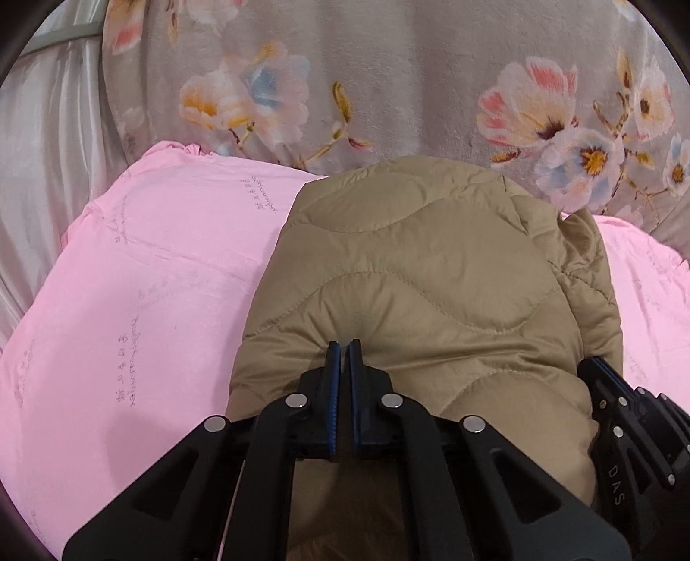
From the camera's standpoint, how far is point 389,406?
0.238ft

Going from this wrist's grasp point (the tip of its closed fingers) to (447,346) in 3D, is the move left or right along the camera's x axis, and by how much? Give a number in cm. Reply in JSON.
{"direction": "right", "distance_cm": 4.5}

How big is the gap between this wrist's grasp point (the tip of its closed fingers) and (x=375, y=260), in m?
0.048

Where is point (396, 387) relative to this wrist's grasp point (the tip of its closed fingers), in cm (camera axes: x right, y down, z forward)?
(2.2, 1.0, -2.8)

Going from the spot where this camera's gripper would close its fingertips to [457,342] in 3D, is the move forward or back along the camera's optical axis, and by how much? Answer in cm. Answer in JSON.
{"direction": "back", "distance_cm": 2.4}

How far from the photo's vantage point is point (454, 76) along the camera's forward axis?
27.2 centimetres

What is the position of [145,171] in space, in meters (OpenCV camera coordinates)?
(-0.367, -0.199, 0.355)

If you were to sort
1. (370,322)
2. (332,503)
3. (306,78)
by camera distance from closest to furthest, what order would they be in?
1. (332,503)
2. (370,322)
3. (306,78)

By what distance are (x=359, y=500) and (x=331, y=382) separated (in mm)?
48

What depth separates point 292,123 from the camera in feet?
1.262

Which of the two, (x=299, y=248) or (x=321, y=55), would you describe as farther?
(x=321, y=55)

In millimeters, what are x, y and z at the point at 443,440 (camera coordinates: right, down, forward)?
(29, 47, 63)

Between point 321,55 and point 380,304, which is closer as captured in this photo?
point 380,304

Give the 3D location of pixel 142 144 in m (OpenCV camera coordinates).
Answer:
(-0.430, -0.288, 0.387)

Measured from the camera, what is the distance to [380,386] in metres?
0.086

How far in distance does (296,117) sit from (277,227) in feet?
0.697

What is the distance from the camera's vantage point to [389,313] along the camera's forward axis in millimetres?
118

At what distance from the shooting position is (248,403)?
0.341 ft

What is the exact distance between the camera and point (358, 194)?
0.180m

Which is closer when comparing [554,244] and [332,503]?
[332,503]

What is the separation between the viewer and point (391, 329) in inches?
4.52

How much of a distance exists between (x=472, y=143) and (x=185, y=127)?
0.546m

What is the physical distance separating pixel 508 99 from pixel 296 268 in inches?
15.76

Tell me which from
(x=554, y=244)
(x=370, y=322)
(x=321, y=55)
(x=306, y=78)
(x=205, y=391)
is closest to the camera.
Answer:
(x=370, y=322)

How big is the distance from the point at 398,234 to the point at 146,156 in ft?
1.820

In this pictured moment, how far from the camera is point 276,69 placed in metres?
0.307

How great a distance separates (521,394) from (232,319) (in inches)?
8.76
